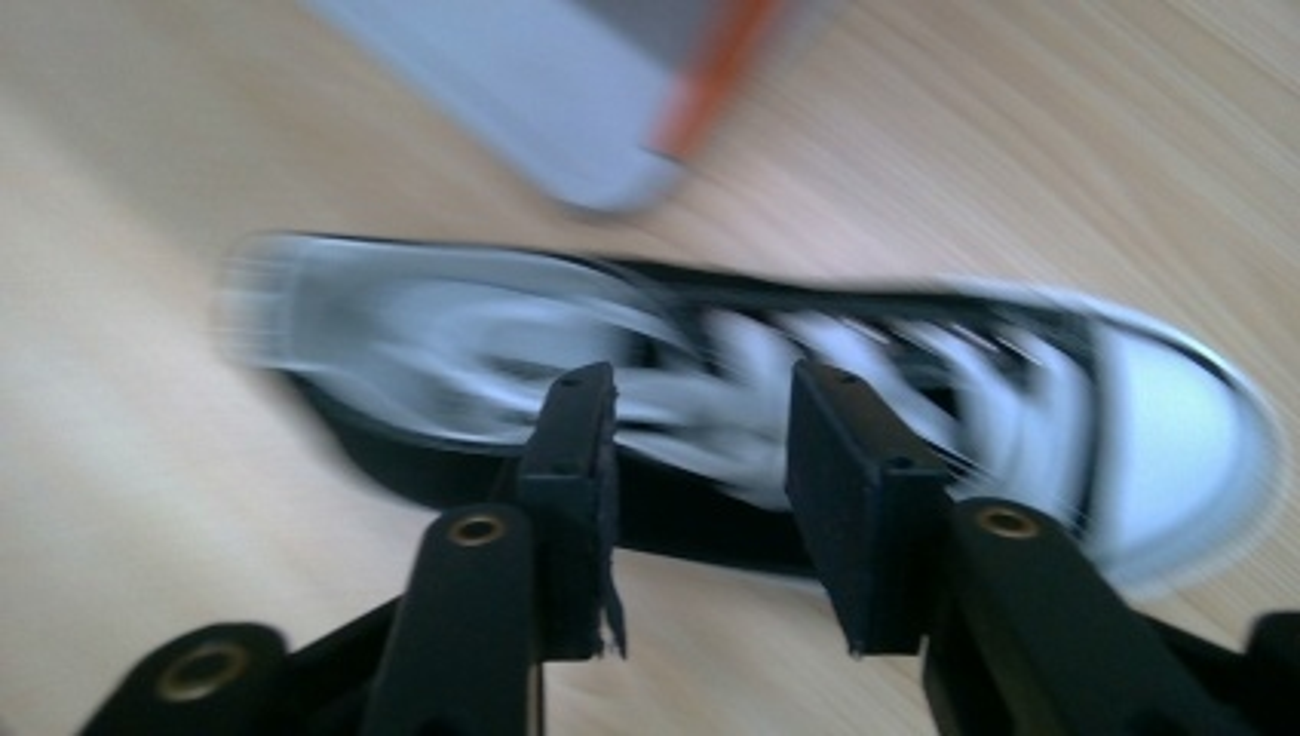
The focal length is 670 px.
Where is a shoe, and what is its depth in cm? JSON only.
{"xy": [1086, 418], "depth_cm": 20.6}
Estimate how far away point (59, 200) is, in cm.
21.4
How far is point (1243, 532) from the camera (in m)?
0.204
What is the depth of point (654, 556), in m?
0.198
